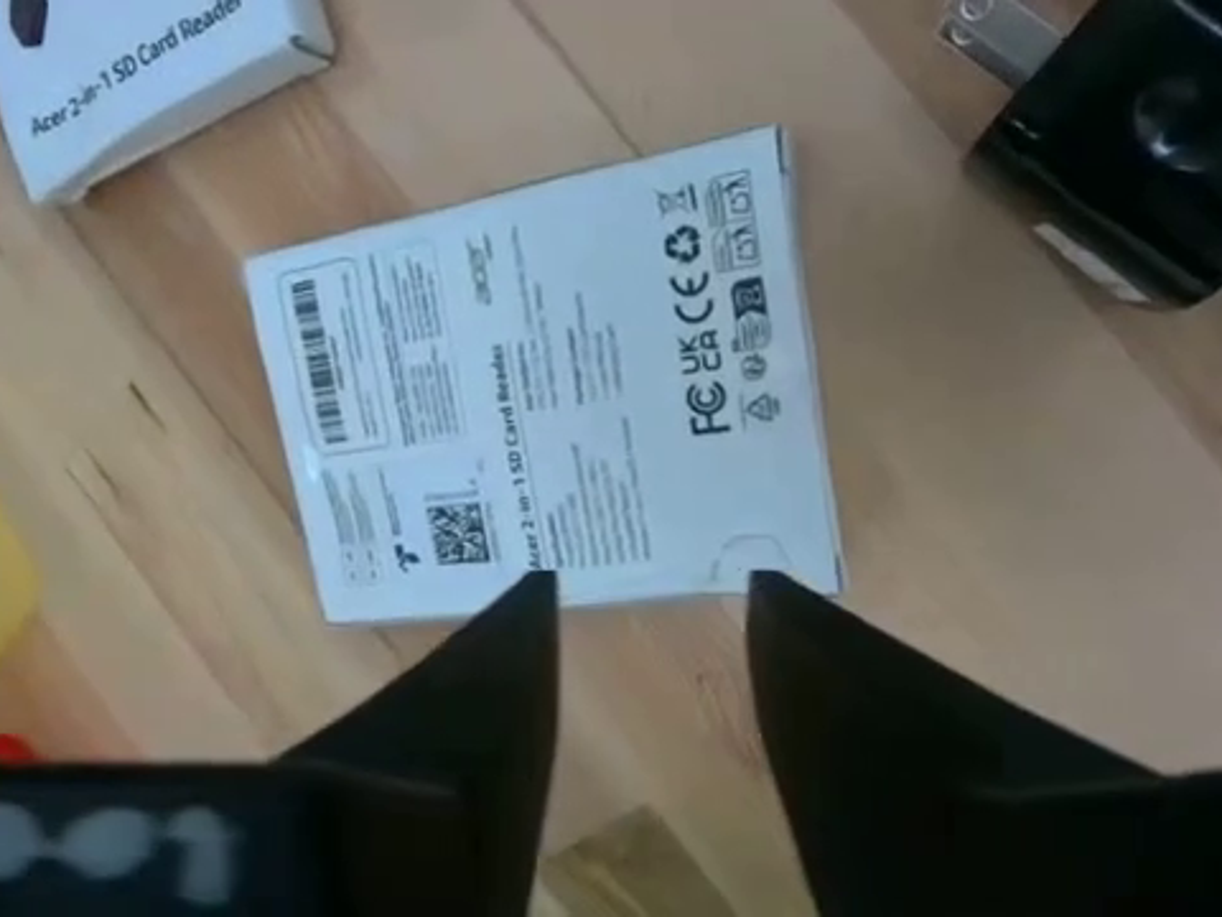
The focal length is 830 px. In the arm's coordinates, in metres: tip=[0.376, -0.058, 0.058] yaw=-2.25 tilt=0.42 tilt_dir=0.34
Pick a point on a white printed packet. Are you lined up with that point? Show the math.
White printed packet: at (538, 378)
Where the gripper would land: (731, 535)
Gap right in the picture: about -0.037 m
Gap up in the picture: about 0.029 m
Picture right, in the arm's axes = (cos(yaw), sin(yaw)) = (cos(-2.25), sin(-2.25)) = (-0.628, -0.778)
Picture up, in the arm's axes = (-sin(yaw), cos(yaw)) = (0.778, -0.628)
Move = gap right * picture right + gap up * picture up = -0.037 * (-0.628, -0.778) + 0.029 * (0.778, -0.628) = (0.046, 0.011) m
Target = tip + move = (0.376, -0.058) + (0.046, 0.011) = (0.422, -0.047) m
Length of the move = sqrt(0.046^2 + 0.011^2) = 0.047 m
Lined up (within 0.02 m)? 0.047 >= 0.02, so no
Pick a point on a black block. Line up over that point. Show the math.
Black block: at (1151, 128)
Where the gripper would land: (731, 535)
Gap right in the picture: about 0.059 m
Gap up in the picture: about 0.063 m
Picture right, in the arm's axes = (cos(yaw), sin(yaw)) = (cos(-2.25), sin(-2.25)) = (-0.628, -0.778)
Picture up, in the arm's axes = (-sin(yaw), cos(yaw)) = (0.778, -0.628)
Move = gap right * picture right + gap up * picture up = 0.059 * (-0.628, -0.778) + 0.063 * (0.778, -0.628) = (0.012, -0.085) m
Target = tip + move = (0.376, -0.058) + (0.012, -0.085) = (0.388, -0.143) m
Length of the move = sqrt(0.012^2 + (-0.085)^2) = 0.086 m
Lined up before the move (within 0.02 m)? 0.086 >= 0.02, so no
